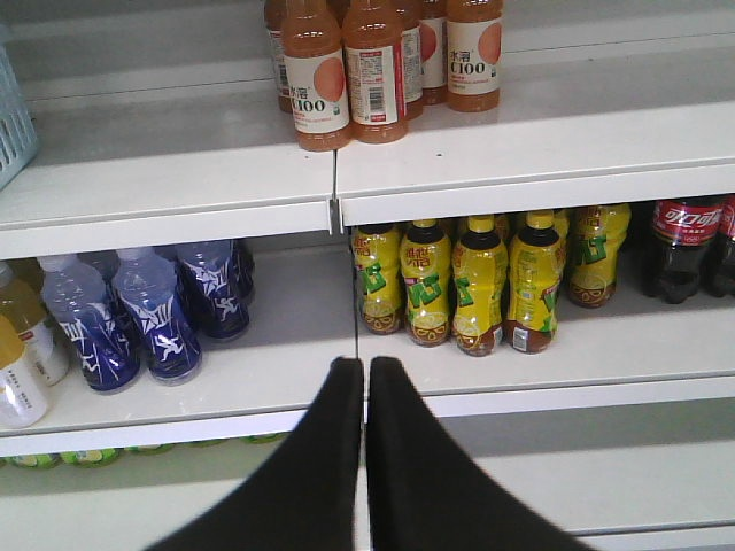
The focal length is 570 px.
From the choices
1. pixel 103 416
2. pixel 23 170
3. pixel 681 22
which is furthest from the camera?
pixel 681 22

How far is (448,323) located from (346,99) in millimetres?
332

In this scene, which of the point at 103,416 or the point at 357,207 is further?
the point at 103,416

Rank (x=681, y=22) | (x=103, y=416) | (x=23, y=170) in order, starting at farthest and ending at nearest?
(x=681, y=22)
(x=103, y=416)
(x=23, y=170)

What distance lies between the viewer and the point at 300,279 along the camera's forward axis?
3.112ft

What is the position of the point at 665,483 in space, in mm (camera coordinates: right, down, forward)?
(453, 344, 866)

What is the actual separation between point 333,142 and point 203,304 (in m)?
0.318

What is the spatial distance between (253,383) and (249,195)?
1.003 ft

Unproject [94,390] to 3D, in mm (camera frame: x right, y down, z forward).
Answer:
(-366, 181, 773)

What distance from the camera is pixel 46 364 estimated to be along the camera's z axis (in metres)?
0.752

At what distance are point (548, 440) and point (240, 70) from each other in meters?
0.759

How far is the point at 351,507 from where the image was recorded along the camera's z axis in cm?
6.9

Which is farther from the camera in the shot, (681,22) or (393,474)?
(681,22)

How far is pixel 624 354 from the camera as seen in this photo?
2.447 feet

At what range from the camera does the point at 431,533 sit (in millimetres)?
60

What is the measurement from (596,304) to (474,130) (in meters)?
0.341

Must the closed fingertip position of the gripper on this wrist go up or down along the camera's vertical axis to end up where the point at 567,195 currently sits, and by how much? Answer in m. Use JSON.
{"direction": "up", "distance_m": 0.089}

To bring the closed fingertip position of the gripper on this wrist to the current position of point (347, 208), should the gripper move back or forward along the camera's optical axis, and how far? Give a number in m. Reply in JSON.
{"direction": "forward", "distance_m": 0.436}

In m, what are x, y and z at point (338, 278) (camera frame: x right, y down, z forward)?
(-0.047, 0.035, 0.944)

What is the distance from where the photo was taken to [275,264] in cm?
98.9

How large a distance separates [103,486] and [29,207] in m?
0.574

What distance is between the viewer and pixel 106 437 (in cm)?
72.7

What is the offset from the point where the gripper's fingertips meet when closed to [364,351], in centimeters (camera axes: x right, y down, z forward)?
(-0.2, 10.3, 67.7)

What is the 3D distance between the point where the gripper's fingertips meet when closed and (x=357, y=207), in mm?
443

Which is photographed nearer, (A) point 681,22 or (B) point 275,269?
(A) point 681,22

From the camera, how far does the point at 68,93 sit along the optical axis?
2.720 feet

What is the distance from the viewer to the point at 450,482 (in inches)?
2.88
